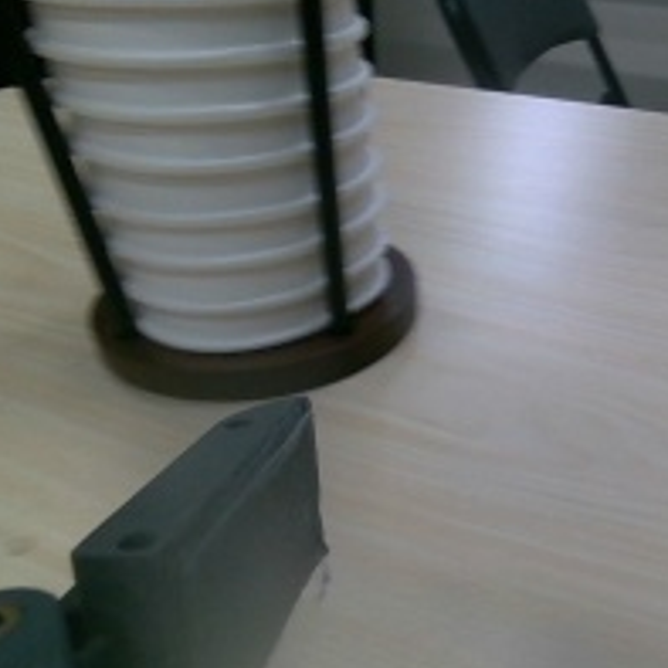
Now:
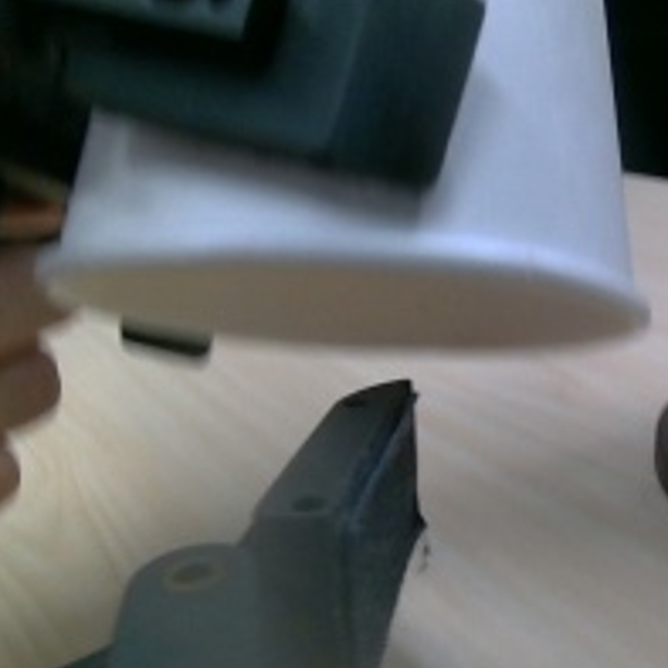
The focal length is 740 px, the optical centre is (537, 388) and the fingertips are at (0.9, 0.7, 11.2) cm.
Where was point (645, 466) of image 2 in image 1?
[80, 339]
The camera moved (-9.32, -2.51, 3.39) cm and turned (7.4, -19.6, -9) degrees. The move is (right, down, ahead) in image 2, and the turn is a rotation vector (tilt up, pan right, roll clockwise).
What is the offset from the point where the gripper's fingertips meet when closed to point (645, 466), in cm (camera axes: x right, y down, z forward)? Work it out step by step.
In image 1: (80, 339)
Lens distortion: small
With the camera's turn undone = (80, 339) rotated by (-7.4, 19.6, 9) degrees = (383, 392)
Disparity in x = 383 - 645 = -262 px
Pixels from centre = 383 - 537 = -154 px
Depth = (focal length × move right - pixels from centre × move ahead) / disparity = (740 × (-9.32) - (-154) × 3.39) / (-262) = (-6896.8 - (-522.06)) / (-262) = -6374.74 / (-262) = 24.3 cm
Right of the camera = (x - centre x) × depth / focal length = (645 - 537) × 24.3 / 740 = 3.5 cm
Down from the camera = (y - centre y) × depth / focal length = (466 - 388) × 24.3 / 740 = 2.6 cm
Offset = (right, down, depth) - fingertips = (3.5, 2.6, 24.3) - (0.9, 0.7, 11.2) = (2.6, 1.9, 13.1) cm
Would the fingertips close on that exact spot? no
